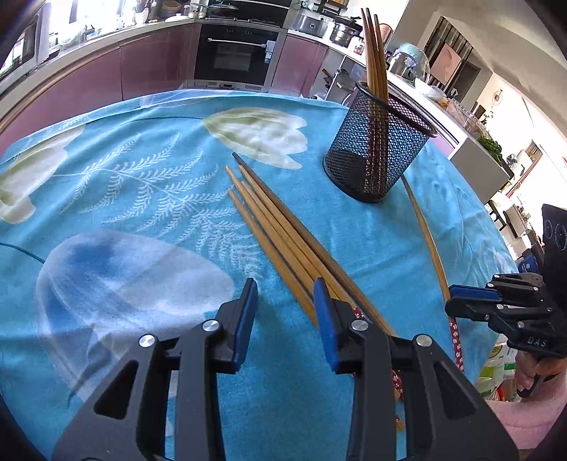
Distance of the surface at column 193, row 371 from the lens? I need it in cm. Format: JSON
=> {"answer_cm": 5.2}
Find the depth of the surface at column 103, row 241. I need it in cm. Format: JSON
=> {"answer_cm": 11.1}
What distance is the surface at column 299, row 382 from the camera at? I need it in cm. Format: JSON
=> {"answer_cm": 10.3}
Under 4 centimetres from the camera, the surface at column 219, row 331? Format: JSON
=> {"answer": false}
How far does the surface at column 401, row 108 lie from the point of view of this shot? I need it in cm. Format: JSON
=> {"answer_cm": 19.0}
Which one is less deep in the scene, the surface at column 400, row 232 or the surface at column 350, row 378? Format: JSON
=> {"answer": "surface at column 350, row 378"}
